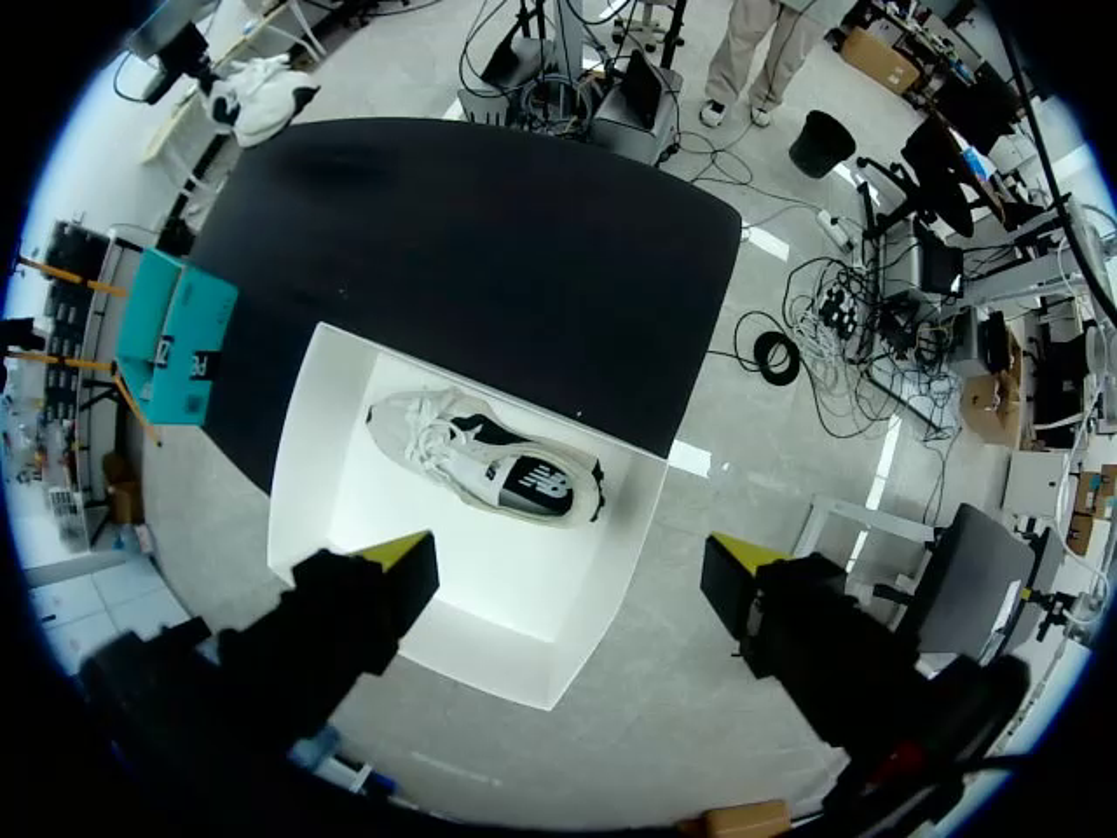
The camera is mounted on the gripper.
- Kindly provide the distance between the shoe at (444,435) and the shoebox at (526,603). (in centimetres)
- 25.1 centimetres
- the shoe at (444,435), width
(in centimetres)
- 8.9 centimetres
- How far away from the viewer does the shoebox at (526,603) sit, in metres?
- 0.442 metres
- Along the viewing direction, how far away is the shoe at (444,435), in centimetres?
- 37.3 centimetres
